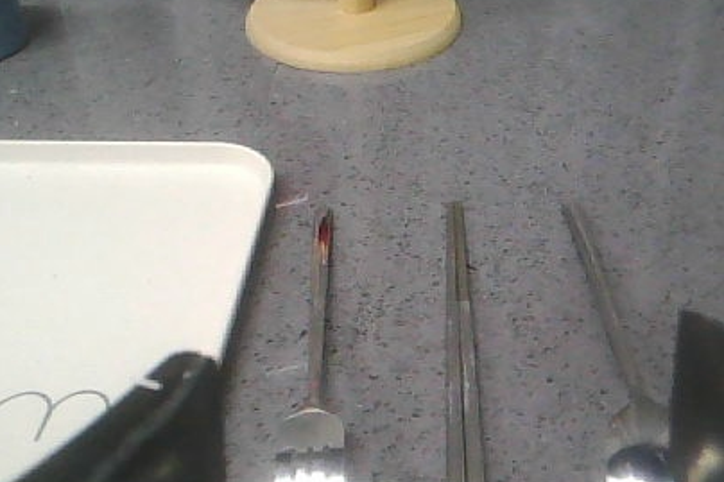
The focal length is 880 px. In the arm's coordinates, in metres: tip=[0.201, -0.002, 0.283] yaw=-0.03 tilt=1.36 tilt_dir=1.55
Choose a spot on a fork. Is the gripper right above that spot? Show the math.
Fork: at (310, 434)
Going straight down, the gripper lands: below the picture
Gap right in the picture ~ -0.060 m
Gap up in the picture ~ 0.139 m
Picture right, in the arm's axes = (cos(yaw), sin(yaw)) = (cos(-0.03), sin(-0.03)) = (1.000, -0.030)
Picture up, in the arm's axes = (-sin(yaw), cos(yaw)) = (0.030, 1.000)
Move = gap right * picture right + gap up * picture up = -0.060 * (1.000, -0.030) + 0.139 * (0.030, 1.000) = (-0.056, 0.141) m
Target = tip + move = (0.201, -0.002) + (-0.056, 0.141) = (0.145, 0.139) m
Distance to move = sqrt((-0.056)**2 + 0.141**2) = 0.152 m
Lined up (within 0.02 m)? 0.152 >= 0.02, so no
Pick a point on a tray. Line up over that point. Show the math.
Tray: at (40, 273)
Going straight down, the gripper lands: below the picture
Gap right in the picture ~ -0.193 m
Gap up in the picture ~ 0.229 m
Picture right, in the arm's axes = (cos(yaw), sin(yaw)) = (cos(-0.03), sin(-0.03)) = (1.000, -0.030)
Picture up, in the arm's axes = (-sin(yaw), cos(yaw)) = (0.030, 1.000)
Move = gap right * picture right + gap up * picture up = -0.193 * (1.000, -0.030) + 0.229 * (0.030, 1.000) = (-0.186, 0.235) m
Target = tip + move = (0.201, -0.002) + (-0.186, 0.235) = (0.015, 0.233) m
Distance to move = sqrt((-0.186)**2 + 0.235**2) = 0.300 m
Lined up to begin with (within 0.02 m)? 0.300 >= 0.02, so no
